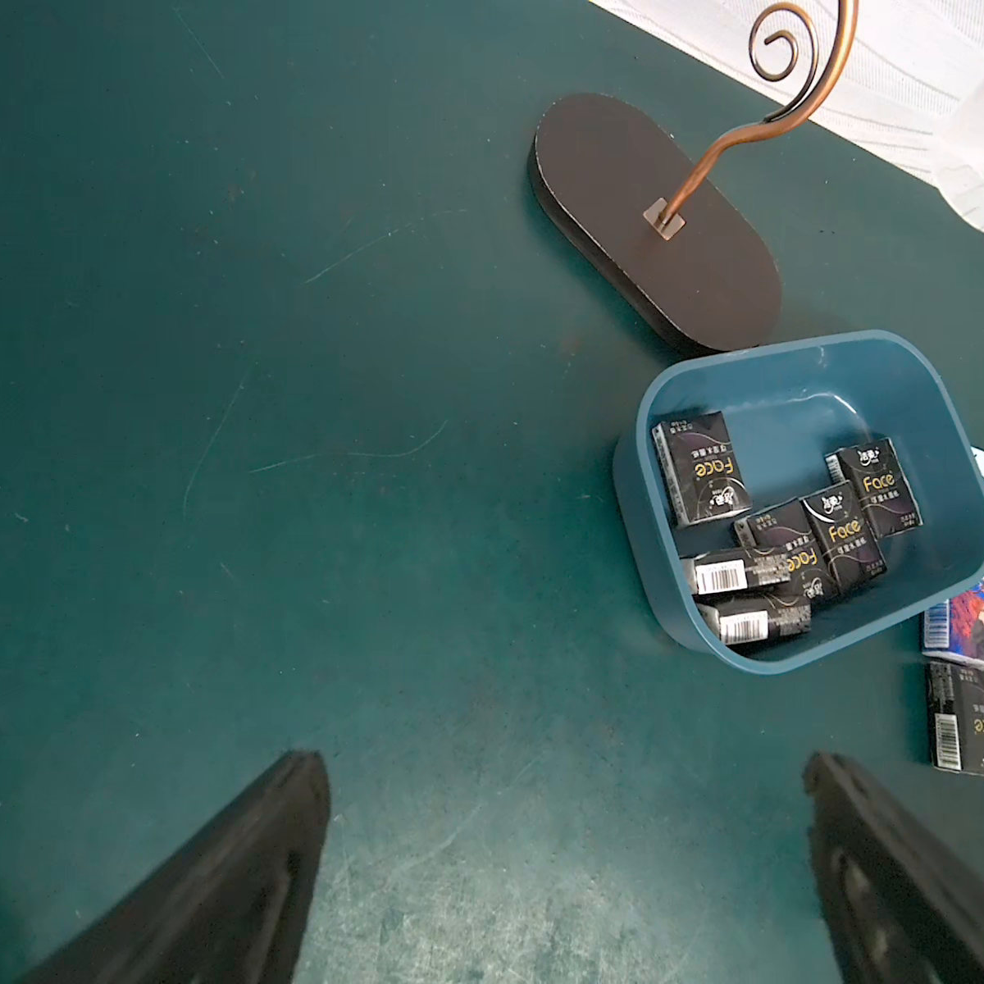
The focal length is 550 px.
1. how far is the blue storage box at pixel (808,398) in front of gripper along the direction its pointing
Looks like 32.0 centimetres.
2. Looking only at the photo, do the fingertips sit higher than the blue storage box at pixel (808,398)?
No.
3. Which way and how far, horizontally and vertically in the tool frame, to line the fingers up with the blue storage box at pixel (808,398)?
Go 17.3 centimetres right and 4.4 centimetres down.
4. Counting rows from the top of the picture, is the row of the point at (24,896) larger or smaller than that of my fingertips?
The row number is larger for the point at (24,896).
